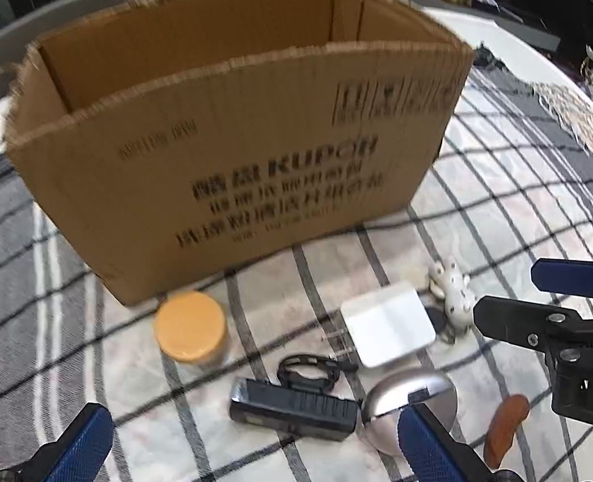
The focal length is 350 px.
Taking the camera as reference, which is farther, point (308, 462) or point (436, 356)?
point (436, 356)

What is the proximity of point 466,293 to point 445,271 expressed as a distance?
0.023 meters

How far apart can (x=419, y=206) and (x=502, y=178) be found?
0.415 ft

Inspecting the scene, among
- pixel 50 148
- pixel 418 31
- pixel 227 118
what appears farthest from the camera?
pixel 418 31

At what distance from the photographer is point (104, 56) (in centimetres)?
19.5

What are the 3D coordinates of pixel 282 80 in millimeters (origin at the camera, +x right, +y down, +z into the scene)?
(-4, -63, 126)

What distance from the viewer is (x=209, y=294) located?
8.90 inches

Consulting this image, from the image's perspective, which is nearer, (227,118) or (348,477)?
(227,118)

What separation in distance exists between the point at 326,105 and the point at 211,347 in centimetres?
13.1

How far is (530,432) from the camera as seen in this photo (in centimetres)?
18.7

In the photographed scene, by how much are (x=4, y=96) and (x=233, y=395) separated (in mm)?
617

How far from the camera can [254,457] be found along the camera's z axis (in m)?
0.172

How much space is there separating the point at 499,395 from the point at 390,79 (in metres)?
0.213

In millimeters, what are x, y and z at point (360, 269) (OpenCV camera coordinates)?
(46, 19, 246)

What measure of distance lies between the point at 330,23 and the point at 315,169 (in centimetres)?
16.9

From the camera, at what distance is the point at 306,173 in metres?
0.181

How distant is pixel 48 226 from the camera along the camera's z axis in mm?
251

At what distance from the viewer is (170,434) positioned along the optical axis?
0.571 ft

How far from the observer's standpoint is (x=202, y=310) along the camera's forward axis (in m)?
0.181

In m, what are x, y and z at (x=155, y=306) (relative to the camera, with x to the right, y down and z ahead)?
(-0.095, 0.042, 0.218)

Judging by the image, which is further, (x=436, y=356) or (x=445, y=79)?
(x=436, y=356)

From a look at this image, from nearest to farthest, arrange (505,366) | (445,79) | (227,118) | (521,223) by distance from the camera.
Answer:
(227,118) → (445,79) → (505,366) → (521,223)

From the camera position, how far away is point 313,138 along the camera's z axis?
161 millimetres
